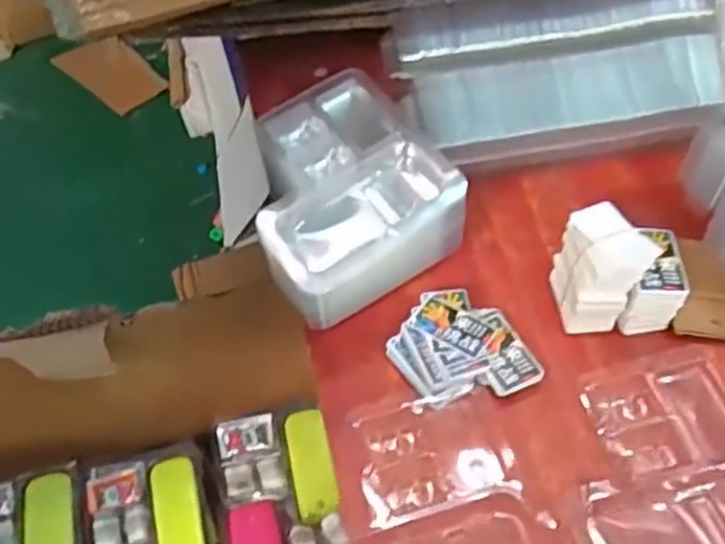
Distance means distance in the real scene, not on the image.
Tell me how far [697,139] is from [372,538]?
0.351 metres

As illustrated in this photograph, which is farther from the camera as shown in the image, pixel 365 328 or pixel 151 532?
pixel 151 532

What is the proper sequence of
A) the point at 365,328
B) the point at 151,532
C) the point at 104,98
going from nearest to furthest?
the point at 365,328, the point at 151,532, the point at 104,98

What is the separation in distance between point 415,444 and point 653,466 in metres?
0.135

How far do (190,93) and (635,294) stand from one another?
4.952 feet

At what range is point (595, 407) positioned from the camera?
0.442 m

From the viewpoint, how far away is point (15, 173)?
1701mm

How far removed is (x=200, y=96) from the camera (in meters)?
1.768

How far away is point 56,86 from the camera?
1.833 meters

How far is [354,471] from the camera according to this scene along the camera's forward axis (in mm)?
424

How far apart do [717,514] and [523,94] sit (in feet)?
0.976

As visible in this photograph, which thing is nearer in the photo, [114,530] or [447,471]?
[447,471]

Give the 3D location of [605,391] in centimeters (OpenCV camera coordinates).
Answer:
(14.9, 7.3, 44.7)

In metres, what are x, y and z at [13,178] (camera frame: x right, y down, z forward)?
(-0.812, -0.218, 1.699)

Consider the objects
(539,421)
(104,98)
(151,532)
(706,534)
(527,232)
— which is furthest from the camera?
(104,98)

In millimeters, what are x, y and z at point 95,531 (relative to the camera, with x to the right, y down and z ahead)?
(-254, 246, 693)

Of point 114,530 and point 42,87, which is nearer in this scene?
point 114,530

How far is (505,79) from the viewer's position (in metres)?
0.521

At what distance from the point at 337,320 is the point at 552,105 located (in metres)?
0.215

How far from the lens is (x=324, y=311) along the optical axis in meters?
0.469

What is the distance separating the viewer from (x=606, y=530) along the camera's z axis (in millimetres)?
399

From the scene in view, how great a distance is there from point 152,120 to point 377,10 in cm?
128.9

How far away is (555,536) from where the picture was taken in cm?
39.9
